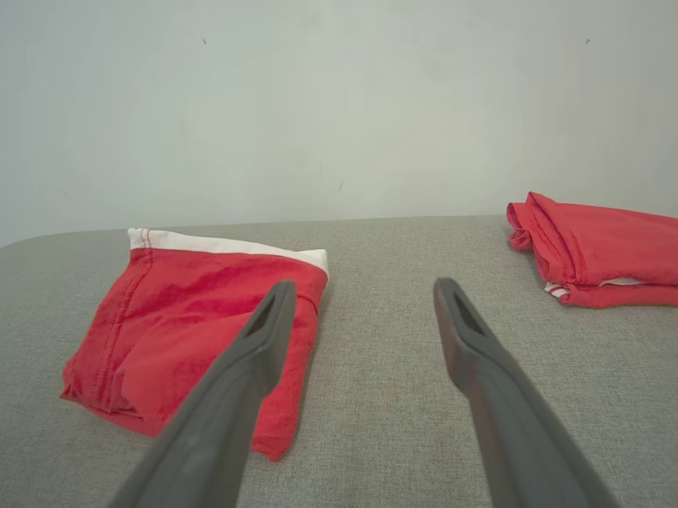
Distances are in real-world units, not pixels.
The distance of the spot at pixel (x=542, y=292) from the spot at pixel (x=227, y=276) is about 278 millimetres.
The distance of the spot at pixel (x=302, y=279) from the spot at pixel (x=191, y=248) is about 98 millimetres.
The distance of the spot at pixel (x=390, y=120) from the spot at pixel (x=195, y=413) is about 585 millimetres.
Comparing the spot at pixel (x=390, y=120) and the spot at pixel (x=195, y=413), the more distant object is the spot at pixel (x=390, y=120).
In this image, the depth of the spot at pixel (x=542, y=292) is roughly 296 millimetres.
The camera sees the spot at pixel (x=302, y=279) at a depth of 284 millimetres.
